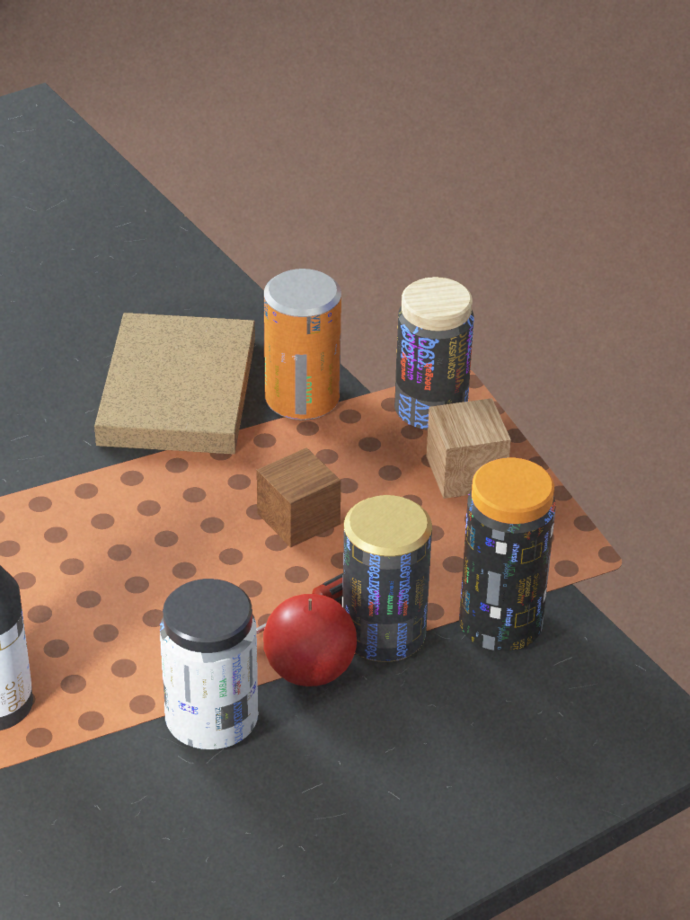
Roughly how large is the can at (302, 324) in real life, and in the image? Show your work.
Physical size ≈ 13.3 cm
Edges: (302, 269), (302, 420)
Size in the image = 420 - 269 = 151 px
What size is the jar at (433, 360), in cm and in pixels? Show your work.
Physical size ≈ 11.1 cm
Edges: (431, 406), (437, 278)
Size in the image = √((437 - 431)² + (406 - 278)²) = 128 px
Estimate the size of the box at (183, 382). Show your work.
Physical size ≈ 12.3 cm
Edges: (107, 378), (246, 387)
Size in the image = √((246 - 107)² + (387 - 378)²) = 139 px
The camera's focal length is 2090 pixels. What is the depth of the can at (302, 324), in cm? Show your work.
Distance from the camera = focal length × physical size / size in the image = 2090 × 13.3 / 151 = 184.1 cm
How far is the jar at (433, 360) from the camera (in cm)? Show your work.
Distance from the camera = focal length × physical size / size in the image = 2090 × 11.1 / 128 = 181.2 cm
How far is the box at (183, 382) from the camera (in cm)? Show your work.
Distance from the camera = focal length × physical size / size in the image = 2090 × 12.3 / 139 = 184.9 cm
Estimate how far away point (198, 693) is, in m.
1.501
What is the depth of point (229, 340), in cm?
187.8
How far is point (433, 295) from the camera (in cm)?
176.4
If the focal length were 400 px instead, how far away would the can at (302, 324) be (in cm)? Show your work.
Distance from the camera = focal length × physical size / size in the image = 400 × 13.3 / 151 = 35.2 cm
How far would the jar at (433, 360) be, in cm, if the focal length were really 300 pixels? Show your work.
Distance from the camera = focal length × physical size / size in the image = 300 × 11.1 / 128 = 26.0 cm
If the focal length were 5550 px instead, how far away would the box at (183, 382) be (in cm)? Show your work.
Distance from the camera = focal length × physical size / size in the image = 5550 × 12.3 / 139 = 491.1 cm
